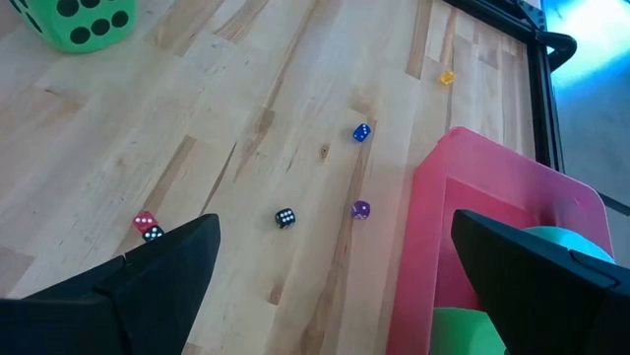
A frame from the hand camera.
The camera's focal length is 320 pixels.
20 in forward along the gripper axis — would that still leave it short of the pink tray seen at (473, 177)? No
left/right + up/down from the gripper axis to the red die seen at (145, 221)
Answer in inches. Left by 5.5 in, down by 2.5 in
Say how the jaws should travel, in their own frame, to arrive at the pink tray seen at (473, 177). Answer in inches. Right by 6.6 in, down by 2.7 in, forward by 9.3 in
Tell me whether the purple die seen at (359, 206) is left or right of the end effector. Right
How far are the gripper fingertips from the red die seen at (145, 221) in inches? 7.7 in
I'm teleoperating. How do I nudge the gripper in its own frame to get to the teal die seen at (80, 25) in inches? Left by 8.4 in, up by 3.2 in, forward by 8.2 in
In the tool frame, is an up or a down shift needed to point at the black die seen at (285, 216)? Down
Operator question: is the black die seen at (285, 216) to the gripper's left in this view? Yes
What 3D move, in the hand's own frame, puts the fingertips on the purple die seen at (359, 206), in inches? Right by 1.3 in, down by 3.0 in, forward by 7.1 in
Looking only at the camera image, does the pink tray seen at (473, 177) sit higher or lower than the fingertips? Higher
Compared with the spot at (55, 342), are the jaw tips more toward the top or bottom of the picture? Top
